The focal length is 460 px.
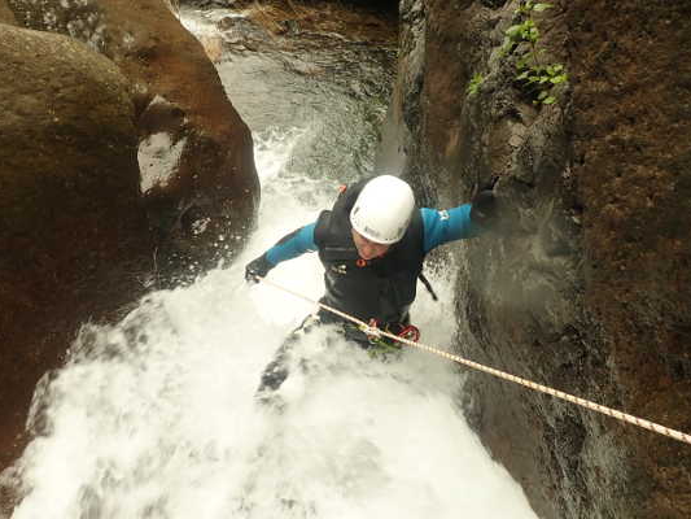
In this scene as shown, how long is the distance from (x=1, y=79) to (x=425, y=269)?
4106 millimetres

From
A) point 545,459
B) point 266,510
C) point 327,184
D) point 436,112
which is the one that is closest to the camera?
point 545,459

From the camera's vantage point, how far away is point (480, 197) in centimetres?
286

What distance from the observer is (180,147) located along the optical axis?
16.1 ft

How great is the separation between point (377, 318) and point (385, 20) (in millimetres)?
10078

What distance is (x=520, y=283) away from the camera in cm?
271

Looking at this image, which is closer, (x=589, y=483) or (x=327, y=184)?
(x=589, y=483)

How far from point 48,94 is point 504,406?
411 centimetres

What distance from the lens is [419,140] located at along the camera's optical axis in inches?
198

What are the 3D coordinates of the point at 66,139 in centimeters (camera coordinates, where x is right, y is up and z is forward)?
(-215, 93, 370)

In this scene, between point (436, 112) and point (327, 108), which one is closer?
point (436, 112)

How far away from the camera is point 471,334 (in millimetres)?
3686

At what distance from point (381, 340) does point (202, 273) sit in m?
2.61

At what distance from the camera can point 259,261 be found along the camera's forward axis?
157 inches

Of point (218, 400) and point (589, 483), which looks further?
point (218, 400)

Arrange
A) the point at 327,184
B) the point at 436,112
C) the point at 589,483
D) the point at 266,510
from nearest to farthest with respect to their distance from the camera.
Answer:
the point at 589,483 → the point at 266,510 → the point at 436,112 → the point at 327,184

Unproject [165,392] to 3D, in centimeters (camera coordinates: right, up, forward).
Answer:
(-170, -126, 447)

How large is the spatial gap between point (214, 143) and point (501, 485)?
4318mm

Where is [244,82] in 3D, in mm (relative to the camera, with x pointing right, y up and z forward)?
(-2025, 3572, 9416)

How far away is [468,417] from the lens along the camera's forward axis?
12.5 feet

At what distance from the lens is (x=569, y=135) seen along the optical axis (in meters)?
2.27

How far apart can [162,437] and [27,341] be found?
133cm

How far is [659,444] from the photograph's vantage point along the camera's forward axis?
190 cm
